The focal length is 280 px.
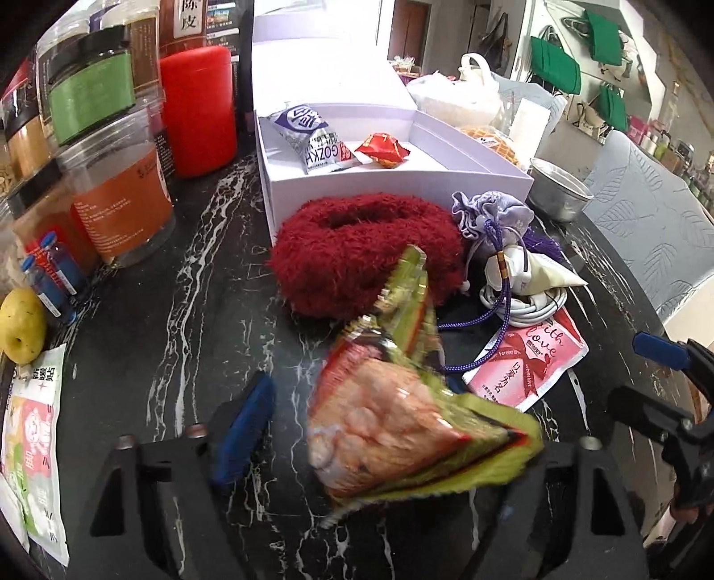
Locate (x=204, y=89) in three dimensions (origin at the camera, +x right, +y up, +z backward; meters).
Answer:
(-0.151, 0.212, -0.180)

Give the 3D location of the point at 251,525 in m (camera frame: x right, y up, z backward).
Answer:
(-0.043, -0.092, -0.078)

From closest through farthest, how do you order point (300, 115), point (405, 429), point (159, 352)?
1. point (405, 429)
2. point (159, 352)
3. point (300, 115)

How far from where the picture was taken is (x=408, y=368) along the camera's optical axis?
7.5cm

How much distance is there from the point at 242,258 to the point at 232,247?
0.053 feet

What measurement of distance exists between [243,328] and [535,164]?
1.204ft

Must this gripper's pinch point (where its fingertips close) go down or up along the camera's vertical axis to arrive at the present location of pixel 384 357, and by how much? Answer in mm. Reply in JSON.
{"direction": "up", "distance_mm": 19}

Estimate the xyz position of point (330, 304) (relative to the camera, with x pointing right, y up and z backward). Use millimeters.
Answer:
(-11, -1, -126)

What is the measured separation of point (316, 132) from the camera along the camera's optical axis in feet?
0.773

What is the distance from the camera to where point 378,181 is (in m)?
0.149

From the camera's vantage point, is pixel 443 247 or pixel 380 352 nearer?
pixel 380 352

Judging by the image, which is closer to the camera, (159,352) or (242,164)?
(159,352)

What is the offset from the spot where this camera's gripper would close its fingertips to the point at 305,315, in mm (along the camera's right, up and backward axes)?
(-27, 27, -17)

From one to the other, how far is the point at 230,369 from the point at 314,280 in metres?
0.061

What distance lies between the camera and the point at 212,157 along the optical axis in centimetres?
24.2

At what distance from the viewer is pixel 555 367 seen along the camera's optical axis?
12.7 centimetres

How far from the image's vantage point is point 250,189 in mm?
232

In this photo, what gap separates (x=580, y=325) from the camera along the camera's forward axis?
0.528 feet

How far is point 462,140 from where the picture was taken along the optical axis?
25.7cm

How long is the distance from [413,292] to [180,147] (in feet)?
0.923

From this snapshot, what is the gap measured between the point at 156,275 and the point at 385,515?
0.651 feet

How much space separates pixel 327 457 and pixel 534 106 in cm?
49.3

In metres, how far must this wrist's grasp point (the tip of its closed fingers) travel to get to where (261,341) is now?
0.051

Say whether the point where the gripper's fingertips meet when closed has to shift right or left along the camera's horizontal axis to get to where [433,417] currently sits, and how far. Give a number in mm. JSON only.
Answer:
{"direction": "right", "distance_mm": 19}

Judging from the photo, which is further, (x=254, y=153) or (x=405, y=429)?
(x=254, y=153)

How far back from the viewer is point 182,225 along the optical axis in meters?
0.192

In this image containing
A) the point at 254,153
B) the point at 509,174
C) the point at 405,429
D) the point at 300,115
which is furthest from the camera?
the point at 254,153
